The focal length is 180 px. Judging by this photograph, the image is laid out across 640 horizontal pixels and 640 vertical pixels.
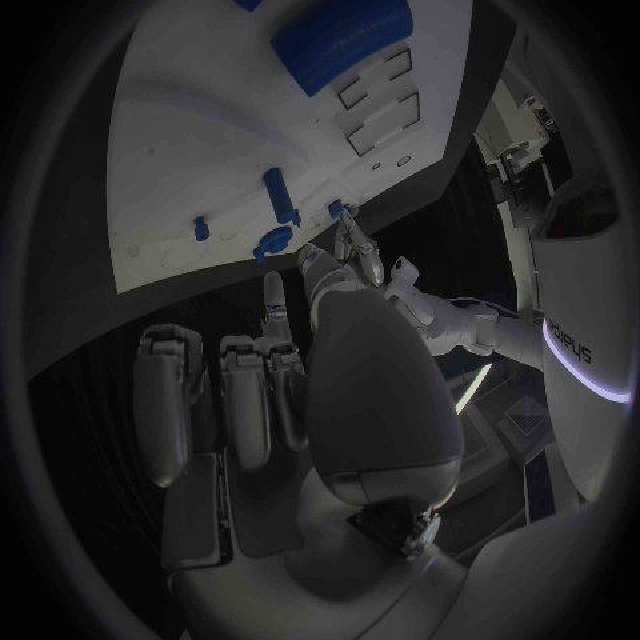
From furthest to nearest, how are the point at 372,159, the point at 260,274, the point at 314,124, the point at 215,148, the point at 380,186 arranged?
the point at 260,274 → the point at 380,186 → the point at 372,159 → the point at 314,124 → the point at 215,148

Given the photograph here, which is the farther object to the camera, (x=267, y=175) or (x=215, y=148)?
(x=267, y=175)

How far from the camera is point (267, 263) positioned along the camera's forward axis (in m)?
0.438

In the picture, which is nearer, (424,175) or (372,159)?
(372,159)

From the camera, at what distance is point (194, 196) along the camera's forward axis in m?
0.104

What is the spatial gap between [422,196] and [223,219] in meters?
0.565

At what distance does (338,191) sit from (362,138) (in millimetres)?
118

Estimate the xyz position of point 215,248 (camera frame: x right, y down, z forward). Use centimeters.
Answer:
(-14.2, -7.9, 22.1)

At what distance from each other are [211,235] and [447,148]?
385mm

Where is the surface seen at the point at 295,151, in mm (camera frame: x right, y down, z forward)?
(-18, -112, 124)

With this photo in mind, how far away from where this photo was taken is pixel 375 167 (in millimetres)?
201

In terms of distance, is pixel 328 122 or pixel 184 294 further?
pixel 184 294

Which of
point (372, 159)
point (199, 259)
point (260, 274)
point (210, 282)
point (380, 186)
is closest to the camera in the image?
point (372, 159)

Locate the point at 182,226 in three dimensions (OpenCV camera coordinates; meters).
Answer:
(-0.117, -0.065, 0.122)

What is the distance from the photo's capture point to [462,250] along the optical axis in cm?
105.3

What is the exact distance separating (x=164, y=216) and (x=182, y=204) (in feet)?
0.053

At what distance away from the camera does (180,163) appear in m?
0.074

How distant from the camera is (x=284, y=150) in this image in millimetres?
113

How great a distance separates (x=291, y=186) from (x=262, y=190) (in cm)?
4.9

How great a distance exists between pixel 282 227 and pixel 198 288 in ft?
0.707

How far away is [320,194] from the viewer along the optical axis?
227 mm

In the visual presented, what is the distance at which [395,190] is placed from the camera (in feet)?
1.076

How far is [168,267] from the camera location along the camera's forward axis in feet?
0.604
